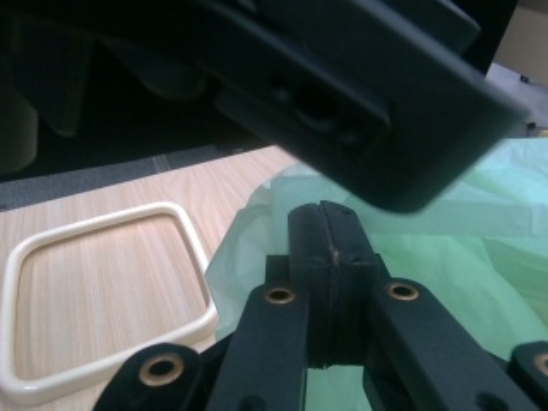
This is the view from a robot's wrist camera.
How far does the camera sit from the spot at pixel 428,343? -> 2.8 in
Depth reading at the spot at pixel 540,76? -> 55.2 in
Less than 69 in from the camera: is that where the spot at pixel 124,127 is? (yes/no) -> yes
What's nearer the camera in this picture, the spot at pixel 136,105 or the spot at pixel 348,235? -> the spot at pixel 348,235
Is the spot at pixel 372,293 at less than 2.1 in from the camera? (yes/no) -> no
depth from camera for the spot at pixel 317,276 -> 3.8 in
